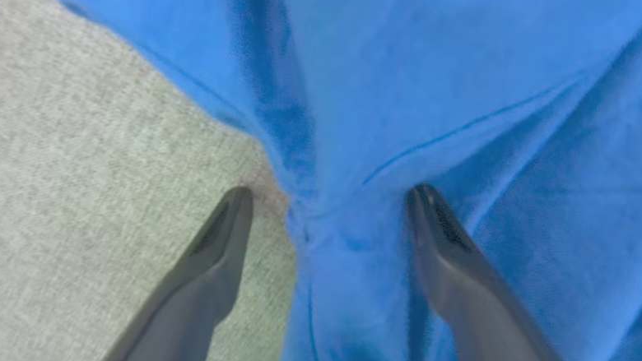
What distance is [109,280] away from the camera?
4.52 inches

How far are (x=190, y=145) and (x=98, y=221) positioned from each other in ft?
0.12

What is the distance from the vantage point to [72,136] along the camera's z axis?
10.4cm

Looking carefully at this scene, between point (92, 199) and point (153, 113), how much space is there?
3.1cm

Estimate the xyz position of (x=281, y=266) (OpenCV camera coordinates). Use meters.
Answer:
(-0.011, 0.023, 0.108)

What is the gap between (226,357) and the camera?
11.6cm

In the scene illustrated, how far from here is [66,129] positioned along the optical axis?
10.4 cm

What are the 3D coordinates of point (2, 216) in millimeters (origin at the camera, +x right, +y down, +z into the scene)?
(-93, 11, 115)

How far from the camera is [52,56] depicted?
9.9 cm

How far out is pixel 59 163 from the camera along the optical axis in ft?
0.35

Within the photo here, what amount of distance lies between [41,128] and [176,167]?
1.53 inches

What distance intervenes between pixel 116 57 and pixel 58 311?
7.9 centimetres

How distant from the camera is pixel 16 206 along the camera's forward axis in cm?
11.3

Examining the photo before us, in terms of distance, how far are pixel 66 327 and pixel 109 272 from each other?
2.7cm

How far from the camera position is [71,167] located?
107 mm

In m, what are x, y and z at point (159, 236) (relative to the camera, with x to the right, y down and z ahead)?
(-0.044, 0.015, 0.109)

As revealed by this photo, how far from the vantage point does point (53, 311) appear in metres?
0.12
